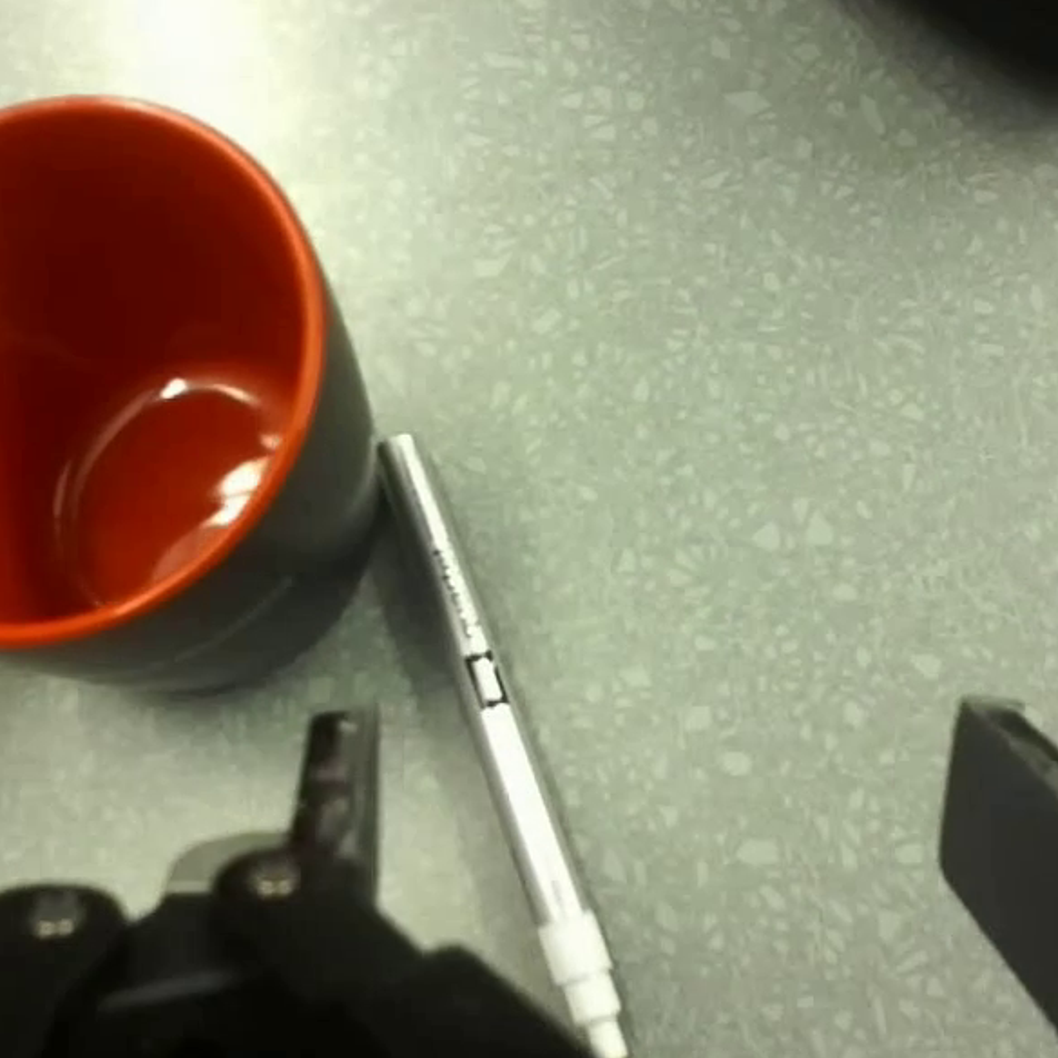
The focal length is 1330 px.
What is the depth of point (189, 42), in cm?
30.9
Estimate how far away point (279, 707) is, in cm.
26.5
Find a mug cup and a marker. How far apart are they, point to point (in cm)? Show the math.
Mug cup: at (57, 310), depth ≈ 24.5 cm
Marker: at (522, 781), depth ≈ 24.5 cm
Difference across the image ≈ 12.2 cm
Depth difference = 24.5 − 24.5 = 0.0 cm
Straight-line distance = √(difference across the image² + depth difference²) = √(12.2² + 0.0²) = 12.2 cm
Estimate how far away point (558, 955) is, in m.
0.236
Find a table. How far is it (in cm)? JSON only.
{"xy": [785, 493], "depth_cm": 25.7}
